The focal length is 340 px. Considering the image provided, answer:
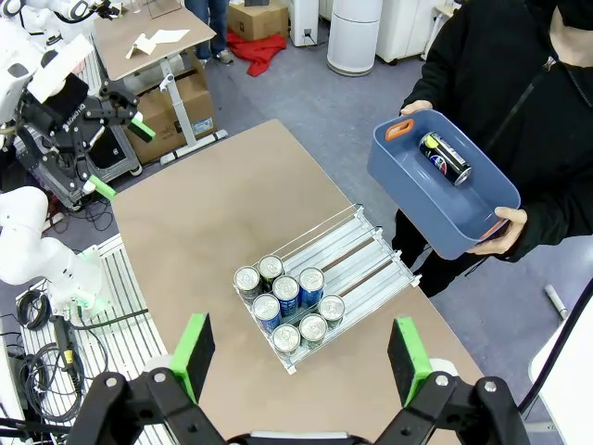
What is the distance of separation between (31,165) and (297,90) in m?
1.93

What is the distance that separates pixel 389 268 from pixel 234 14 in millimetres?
2769

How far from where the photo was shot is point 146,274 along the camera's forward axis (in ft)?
2.62

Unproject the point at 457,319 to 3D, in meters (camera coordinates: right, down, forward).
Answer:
(0.897, 0.488, 1.642)

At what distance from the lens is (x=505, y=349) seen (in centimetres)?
154.1

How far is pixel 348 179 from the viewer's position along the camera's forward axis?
6.678 ft

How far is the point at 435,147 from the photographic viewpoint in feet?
2.06

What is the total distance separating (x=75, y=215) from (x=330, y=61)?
2239 millimetres

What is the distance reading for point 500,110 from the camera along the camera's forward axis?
55.5 cm

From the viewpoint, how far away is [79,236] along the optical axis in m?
1.83

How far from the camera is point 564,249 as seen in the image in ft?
5.90

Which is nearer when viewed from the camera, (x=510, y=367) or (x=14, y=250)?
(x=14, y=250)

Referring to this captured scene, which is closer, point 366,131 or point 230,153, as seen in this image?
point 230,153

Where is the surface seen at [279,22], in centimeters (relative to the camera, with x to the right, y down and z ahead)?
(-13.4, -184.4, 255.6)

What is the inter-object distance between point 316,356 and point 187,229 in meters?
0.46

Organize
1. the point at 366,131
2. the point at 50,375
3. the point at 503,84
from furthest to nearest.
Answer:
the point at 366,131 → the point at 50,375 → the point at 503,84

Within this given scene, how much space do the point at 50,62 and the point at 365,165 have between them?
6.574 ft

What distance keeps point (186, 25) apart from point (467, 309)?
2.25 metres

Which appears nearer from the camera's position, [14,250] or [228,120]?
[14,250]

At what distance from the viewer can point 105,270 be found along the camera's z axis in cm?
94.7

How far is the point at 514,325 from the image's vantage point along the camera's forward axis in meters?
1.60

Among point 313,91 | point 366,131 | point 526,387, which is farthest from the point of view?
point 313,91

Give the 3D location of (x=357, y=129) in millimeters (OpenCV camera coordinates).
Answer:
(438, -707, 2226)
